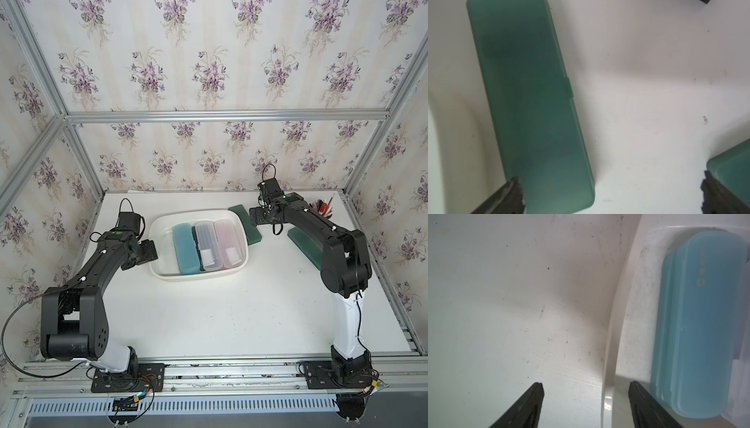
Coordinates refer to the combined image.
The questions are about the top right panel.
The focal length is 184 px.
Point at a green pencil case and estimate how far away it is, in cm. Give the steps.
Pixel: (527, 102)
Edge pixels: (490, 114), (573, 94)
Span in pixels = sqrt((573 - 490)^2 + (114 - 94)^2) = 85 px
True span: about 7.3 cm
Distance from the camera = focal length * true span / span in pixels = 184 * 7.3 / 85 = 15.8 cm
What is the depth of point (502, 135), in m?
0.160
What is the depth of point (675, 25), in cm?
19.7
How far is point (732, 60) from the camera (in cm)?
20.0
